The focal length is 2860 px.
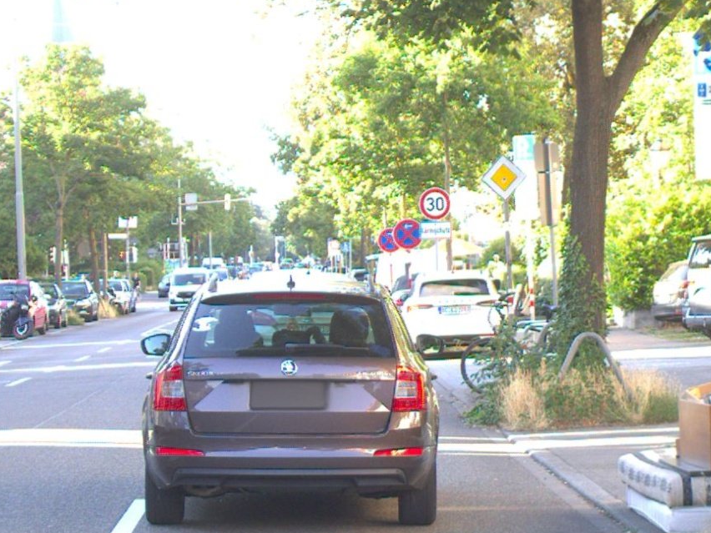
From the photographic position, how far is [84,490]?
64.8ft

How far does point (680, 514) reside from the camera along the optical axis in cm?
1631

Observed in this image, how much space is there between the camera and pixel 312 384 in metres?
15.7

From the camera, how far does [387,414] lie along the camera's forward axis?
15.7 metres

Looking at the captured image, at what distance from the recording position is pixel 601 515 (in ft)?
59.0

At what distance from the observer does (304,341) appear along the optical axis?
15.8 meters

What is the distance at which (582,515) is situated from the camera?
17954mm

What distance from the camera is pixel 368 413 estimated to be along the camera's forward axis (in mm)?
15733

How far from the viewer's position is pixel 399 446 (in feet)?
51.6
